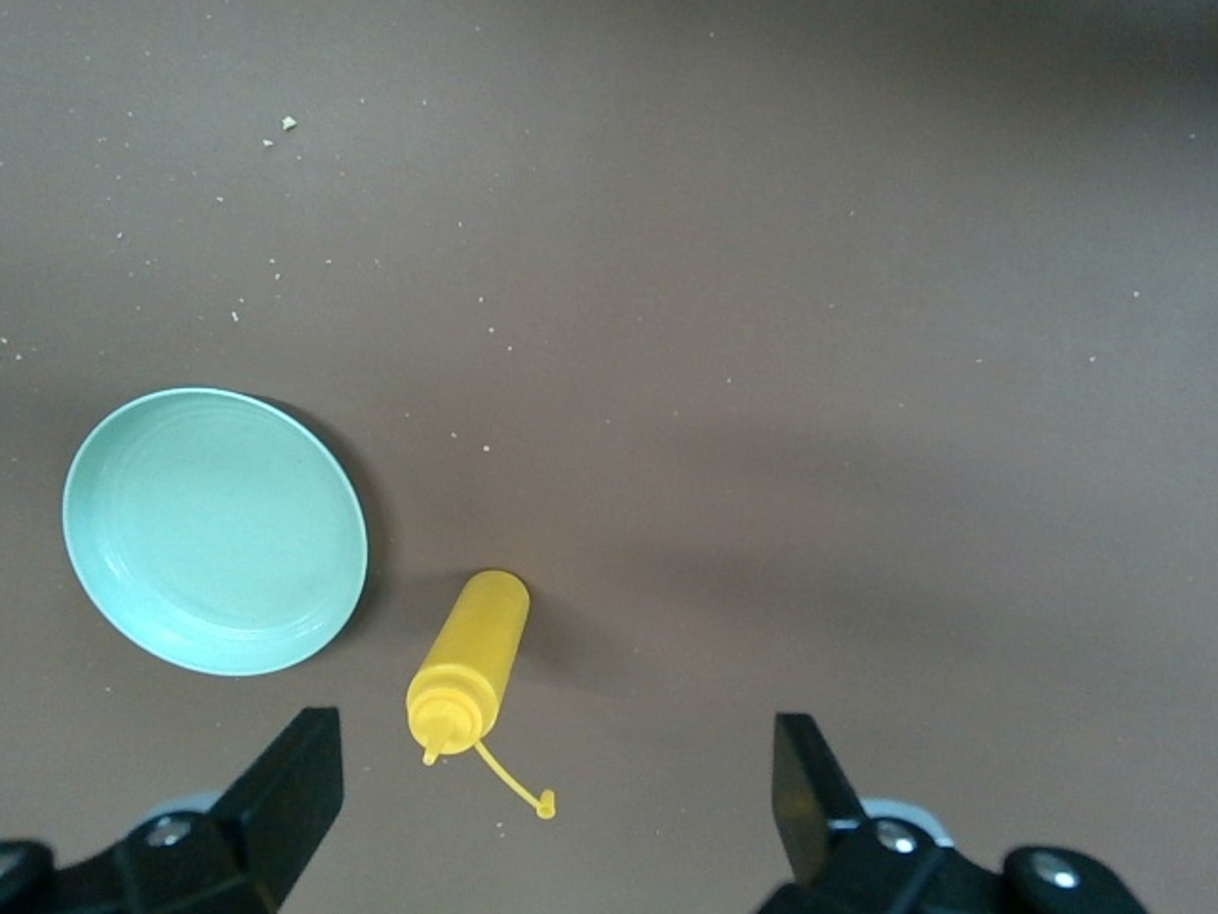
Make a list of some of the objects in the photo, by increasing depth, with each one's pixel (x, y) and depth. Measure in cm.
- yellow squeeze bottle: [455, 695], 35.4 cm
- turquoise plate: [214, 530], 49.5 cm

